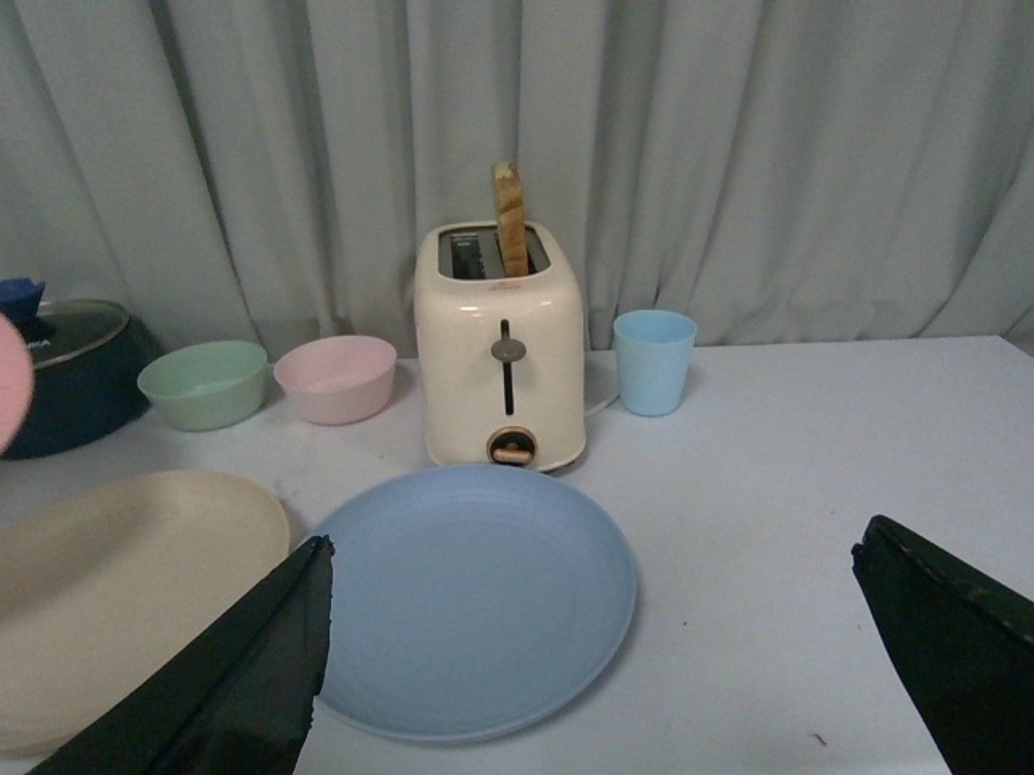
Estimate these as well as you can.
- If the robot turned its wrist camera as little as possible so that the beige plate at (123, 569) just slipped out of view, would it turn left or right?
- Right.
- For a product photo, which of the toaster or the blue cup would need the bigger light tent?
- The toaster.
